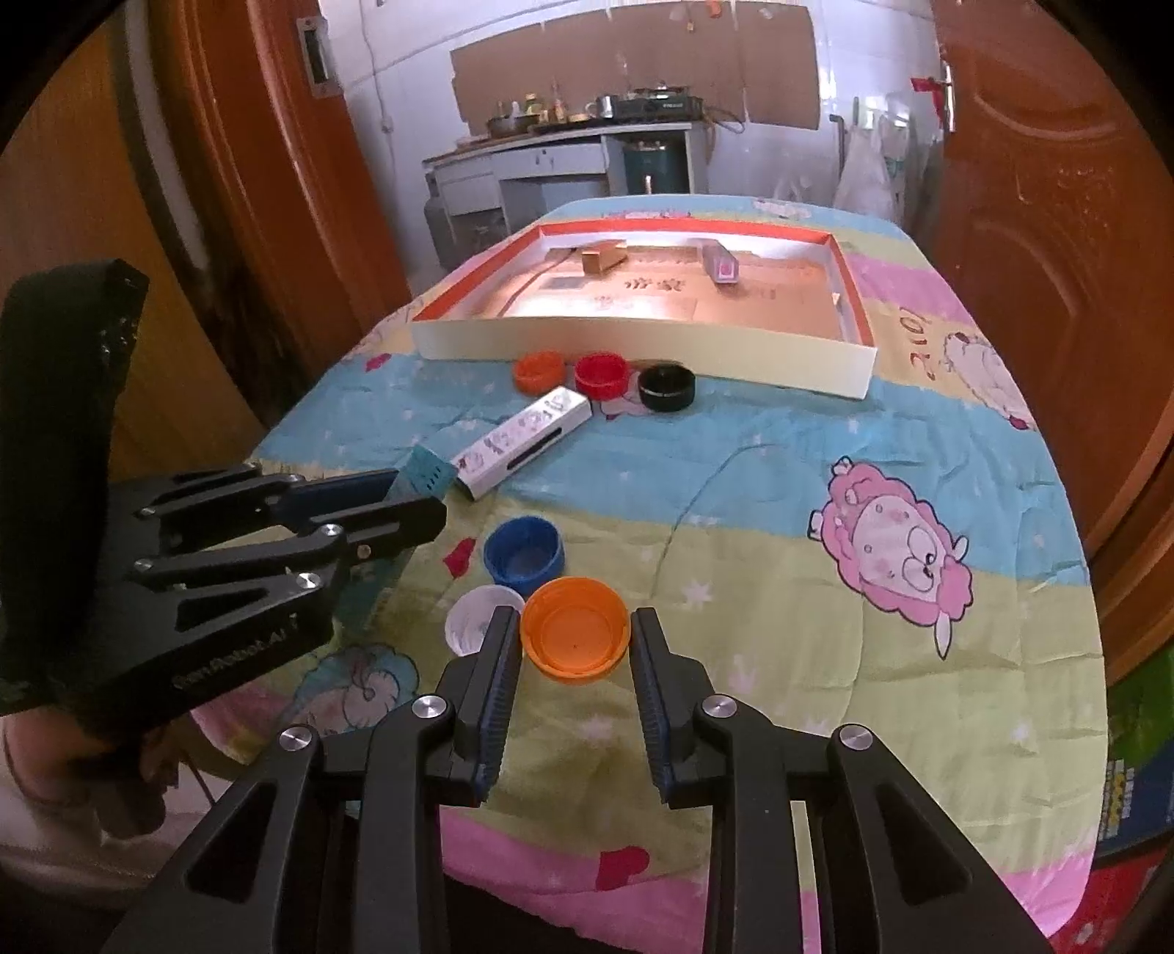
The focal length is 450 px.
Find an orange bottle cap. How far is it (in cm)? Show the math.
Location: (577, 630)
Opposite edges: (575, 577), (575, 683)
Size in the image = 683 - 577 = 106 px
Physical size ≈ 2.9 cm
Distance from the camera = focal length × physical size / size in the image = 450 × 2.9 / 106 = 12.3 cm
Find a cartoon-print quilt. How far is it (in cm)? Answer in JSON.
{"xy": [878, 561], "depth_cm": 15.0}
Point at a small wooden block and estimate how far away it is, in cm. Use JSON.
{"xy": [601, 256], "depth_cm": 34.7}
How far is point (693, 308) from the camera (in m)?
0.29
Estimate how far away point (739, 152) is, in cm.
145.9
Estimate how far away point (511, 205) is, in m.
1.70
